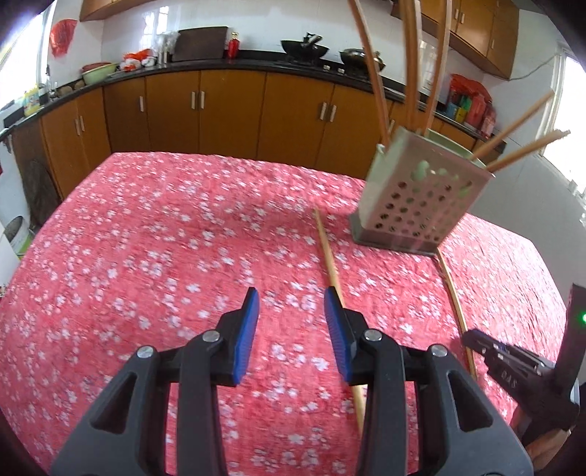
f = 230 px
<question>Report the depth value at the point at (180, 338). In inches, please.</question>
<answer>5.8 inches.</answer>
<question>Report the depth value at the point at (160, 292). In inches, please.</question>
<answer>6.7 inches.</answer>
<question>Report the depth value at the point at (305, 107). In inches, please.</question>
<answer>44.3 inches.</answer>
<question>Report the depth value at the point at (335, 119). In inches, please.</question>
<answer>46.2 inches.</answer>
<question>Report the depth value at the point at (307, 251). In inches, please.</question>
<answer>9.3 inches.</answer>
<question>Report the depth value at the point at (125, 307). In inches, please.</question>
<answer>5.9 inches.</answer>
